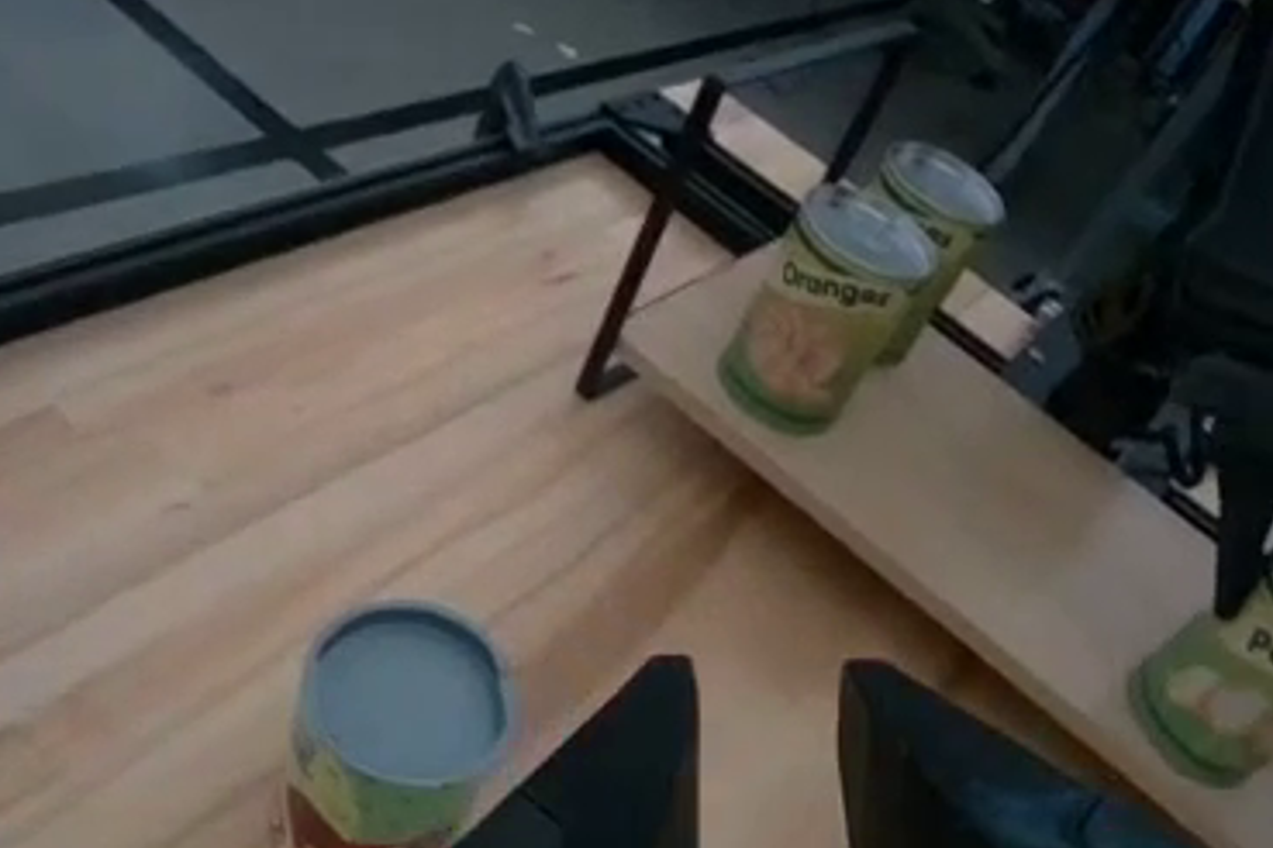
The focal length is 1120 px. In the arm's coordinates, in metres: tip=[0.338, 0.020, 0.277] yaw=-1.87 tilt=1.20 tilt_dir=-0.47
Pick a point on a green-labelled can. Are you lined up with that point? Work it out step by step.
Green-labelled can: pixel (1267, 660)
Going straight down, the gripper lands: below the image
Offset right in the image: about 0.317 m
Offset up in the image: about 0.230 m
Image right, in the arm's axes = (cos(yaw), sin(yaw)) = (cos(-1.87), sin(-1.87)) = (-0.295, -0.956)
Image up, in the arm's axes = (-sin(yaw), cos(yaw)) = (0.956, -0.295)
Move = offset right * image right + offset up * image up = 0.317 * (-0.295, -0.956) + 0.230 * (0.956, -0.295) = (0.126, -0.371) m
Target = tip + move = (0.338, 0.020) + (0.126, -0.371) = (0.464, -0.351) m
Length of the move = sqrt(0.126^2 + (-0.371)^2) = 0.392 m
Lined up (within 0.02 m)? 0.392 >= 0.02, so no
